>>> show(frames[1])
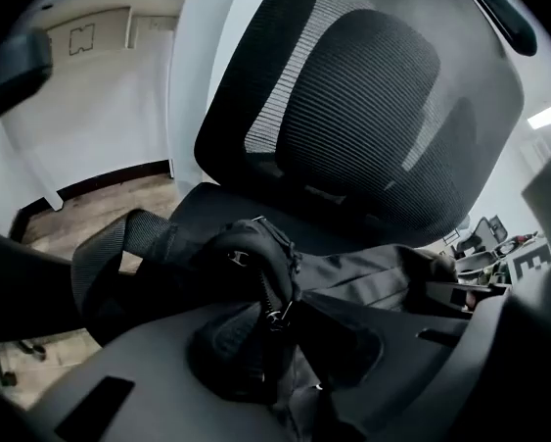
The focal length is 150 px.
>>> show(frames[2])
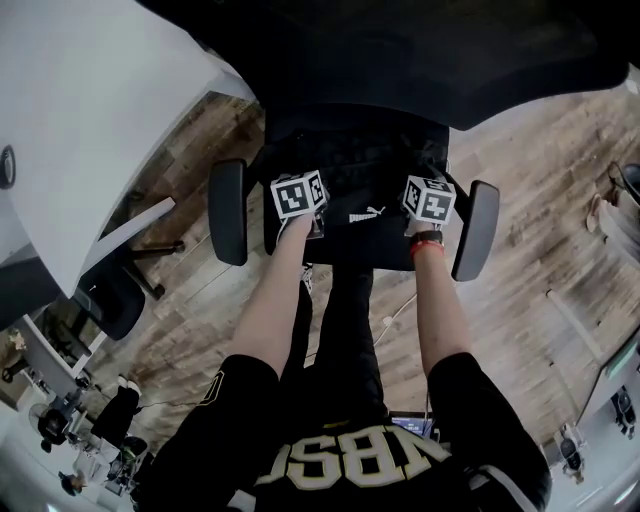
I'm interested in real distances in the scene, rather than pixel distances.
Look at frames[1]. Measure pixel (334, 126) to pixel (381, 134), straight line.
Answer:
5 centimetres
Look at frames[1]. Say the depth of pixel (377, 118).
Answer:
11 centimetres
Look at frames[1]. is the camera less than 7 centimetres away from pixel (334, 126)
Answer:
no
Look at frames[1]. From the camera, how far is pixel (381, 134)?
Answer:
12 centimetres
